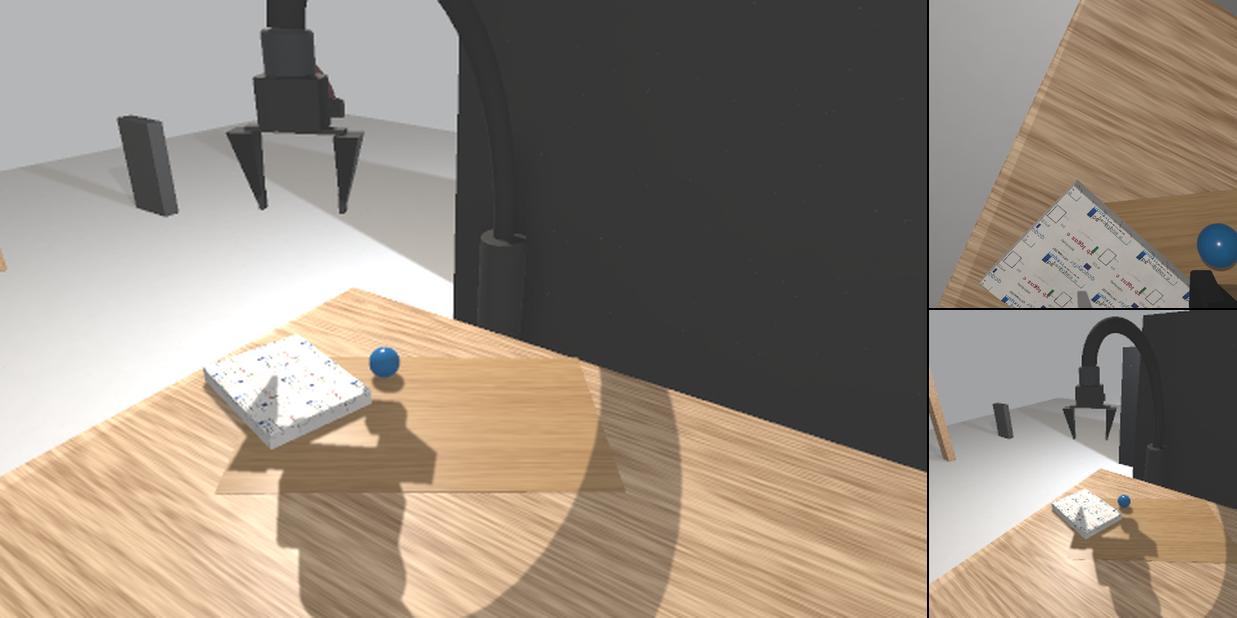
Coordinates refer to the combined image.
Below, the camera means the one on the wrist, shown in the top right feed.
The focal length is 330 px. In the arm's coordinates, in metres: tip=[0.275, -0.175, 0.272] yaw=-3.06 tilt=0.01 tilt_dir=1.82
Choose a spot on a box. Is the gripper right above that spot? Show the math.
Box: pixel (1085, 262)
Going straight down, the gripper lands at: (1095, 159)
Gap right in the image ≈ -0.011 m
Gap up in the image ≈ -0.092 m
Image right, in the arm's axes = (cos(yaw), sin(yaw)) = (cos(-3.06), sin(-3.06)) = (-0.997, -0.082)
Image up, in the arm's axes = (-sin(yaw), cos(yaw)) = (0.082, -0.997)
Move = gap right × image right + gap up × image up = -0.011 × (-0.997, -0.082) + (-0.092) × (0.082, -0.997) = (0.003, 0.093) m
New position = tip + move = (0.275, -0.175) + (0.003, 0.093) = (0.278, -0.082) m
Distance to move = √(0.003² + 0.093²) = 0.093 m
Lined up (within 0.02 m)? 0.093 ≥ 0.02, so no
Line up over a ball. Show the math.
Ball: pixel (1219, 246)
Going straight down, the gripper lands at: (1095, 159)
Gap right in the image ≈ 0.107 m
Gap up in the image ≈ -0.068 m
Image right, in the arm's axes = (cos(yaw), sin(yaw)) = (cos(-3.06), sin(-3.06)) = (-0.997, -0.082)
Image up, in the arm's axes = (-sin(yaw), cos(yaw)) = (0.082, -0.997)
Move = gap right × image right + gap up × image up = 0.107 × (-0.997, -0.082) + (-0.068) × (0.082, -0.997) = (-0.112, 0.059) m
New position = tip + move = (0.275, -0.175) + (-0.112, 0.059) = (0.163, -0.116) m
Distance to move = √((-0.112)² + 0.059²) = 0.127 m
Lined up already (within 0.02 m)? 0.127 ≥ 0.02, so no
